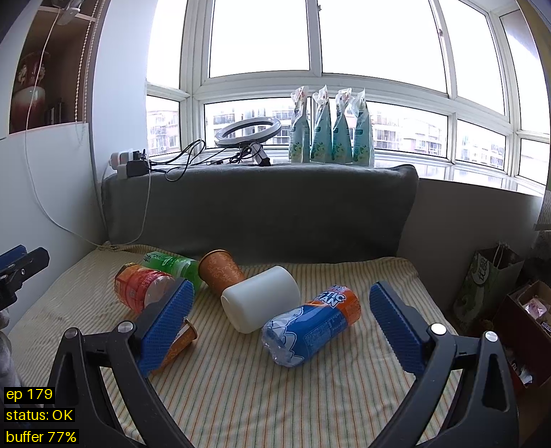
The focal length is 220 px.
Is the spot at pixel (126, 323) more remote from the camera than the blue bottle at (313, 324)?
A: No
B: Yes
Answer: A
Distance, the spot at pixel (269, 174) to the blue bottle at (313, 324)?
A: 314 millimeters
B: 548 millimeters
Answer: A
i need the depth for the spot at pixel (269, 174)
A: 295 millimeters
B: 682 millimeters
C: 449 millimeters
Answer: C
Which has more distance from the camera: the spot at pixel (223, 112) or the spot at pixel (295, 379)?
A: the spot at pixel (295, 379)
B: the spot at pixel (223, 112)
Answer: B
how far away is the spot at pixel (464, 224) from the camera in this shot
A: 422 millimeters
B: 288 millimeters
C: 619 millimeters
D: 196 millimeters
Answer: A
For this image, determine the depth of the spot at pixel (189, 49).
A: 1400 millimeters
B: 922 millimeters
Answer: B
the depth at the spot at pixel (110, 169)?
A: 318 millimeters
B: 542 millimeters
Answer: B
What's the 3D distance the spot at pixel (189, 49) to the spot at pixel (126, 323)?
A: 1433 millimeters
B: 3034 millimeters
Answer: A
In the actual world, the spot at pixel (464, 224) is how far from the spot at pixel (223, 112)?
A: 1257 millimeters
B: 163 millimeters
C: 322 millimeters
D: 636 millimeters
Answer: A
